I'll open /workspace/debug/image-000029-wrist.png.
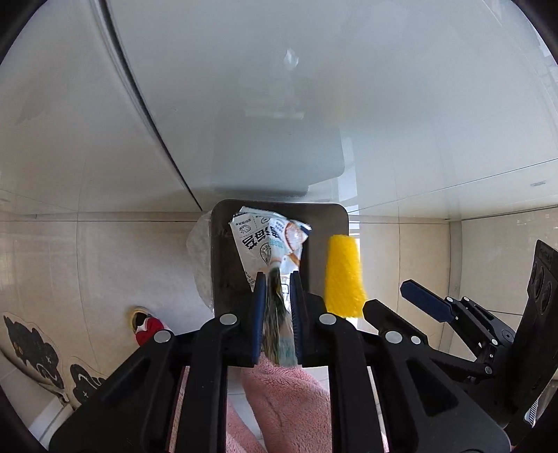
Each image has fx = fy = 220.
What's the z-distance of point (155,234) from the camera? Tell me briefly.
I'd estimate 537 millimeters.
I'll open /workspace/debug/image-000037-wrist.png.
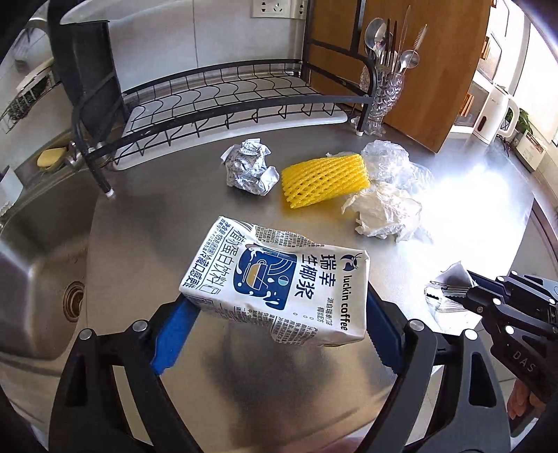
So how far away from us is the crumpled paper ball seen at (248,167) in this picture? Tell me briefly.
Roughly 211 millimeters.
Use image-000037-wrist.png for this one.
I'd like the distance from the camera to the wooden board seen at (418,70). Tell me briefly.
Roughly 251 millimeters from the viewpoint.
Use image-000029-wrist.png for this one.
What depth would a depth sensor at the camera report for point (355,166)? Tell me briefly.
214 millimeters, roughly.
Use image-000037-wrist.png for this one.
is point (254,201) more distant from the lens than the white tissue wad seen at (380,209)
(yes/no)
Yes
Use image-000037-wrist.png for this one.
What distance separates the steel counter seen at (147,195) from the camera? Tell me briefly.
It's 230 millimeters away.
